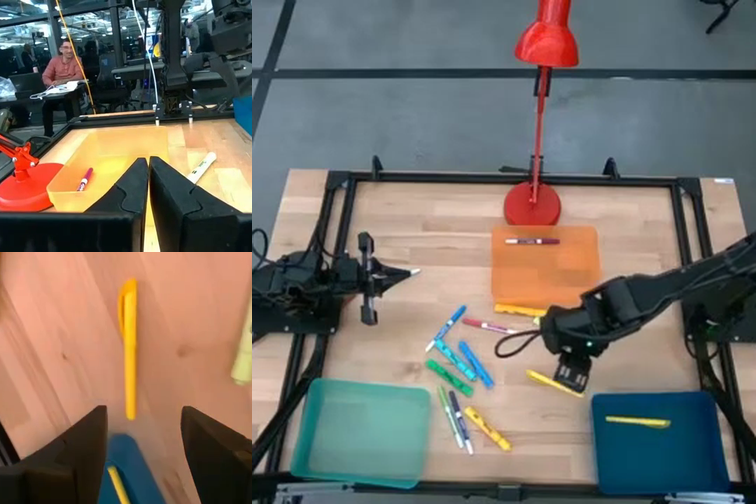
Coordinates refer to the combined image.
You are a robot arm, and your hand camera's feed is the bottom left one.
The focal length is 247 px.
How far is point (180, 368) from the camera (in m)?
0.239
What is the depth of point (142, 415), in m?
0.261
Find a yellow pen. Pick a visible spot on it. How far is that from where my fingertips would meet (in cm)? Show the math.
Where the fingertips would meet: at (148, 422), depth: about 10.9 cm
Yellow pen: at (129, 346), depth: about 23.7 cm
Ahead = object depth - fingertip depth = 23.7 - 10.9 = 12.8 cm
Right of the fingertips: about -0.6 cm
Down from the fingertips: about -5.1 cm
Straight-line distance = sqrt(ahead^2 + right^2 + down^2) = sqrt(12.8^2 + (-0.6)^2 + (-5.1)^2) = 13.8 cm
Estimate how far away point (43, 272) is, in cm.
24.7
